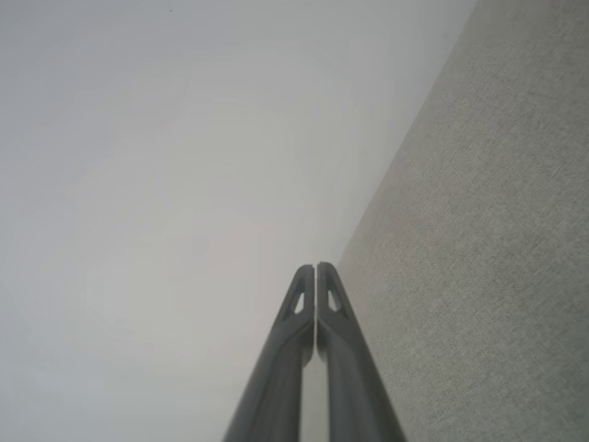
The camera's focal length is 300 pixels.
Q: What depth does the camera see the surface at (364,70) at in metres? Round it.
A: ~0.52 m
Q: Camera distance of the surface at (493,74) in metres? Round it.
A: ~0.24 m
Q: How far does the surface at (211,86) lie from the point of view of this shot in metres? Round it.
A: ~0.51 m
